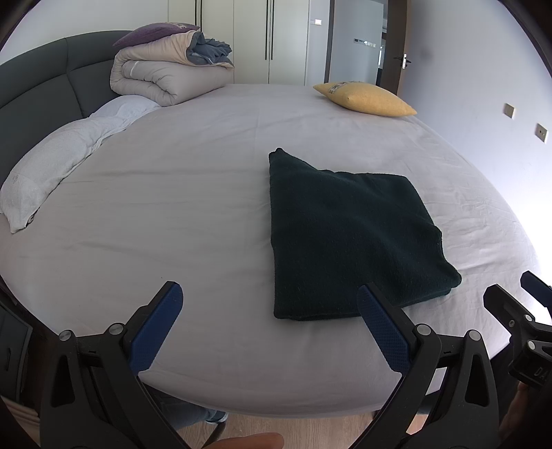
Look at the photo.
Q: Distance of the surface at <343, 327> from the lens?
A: The surface at <343, 327> sits about 193 mm away.
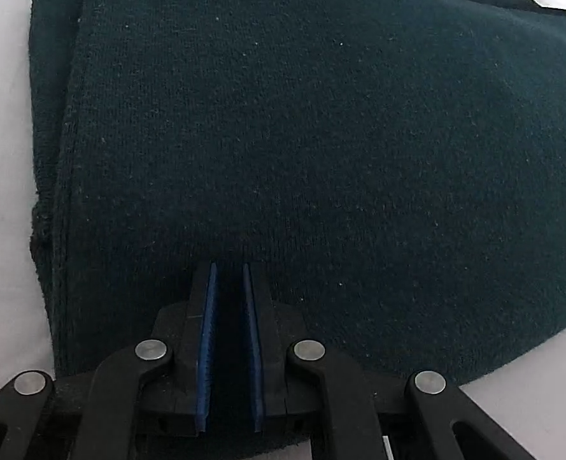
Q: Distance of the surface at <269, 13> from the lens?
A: The surface at <269, 13> sits about 135 mm away.
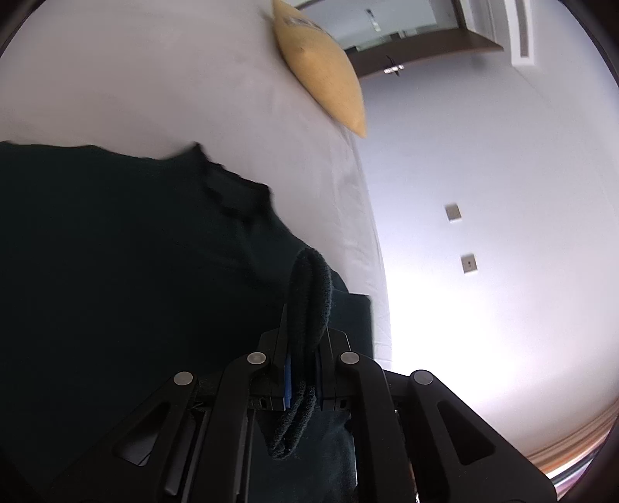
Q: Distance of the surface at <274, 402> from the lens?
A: The surface at <274, 402> sits about 66 mm away.
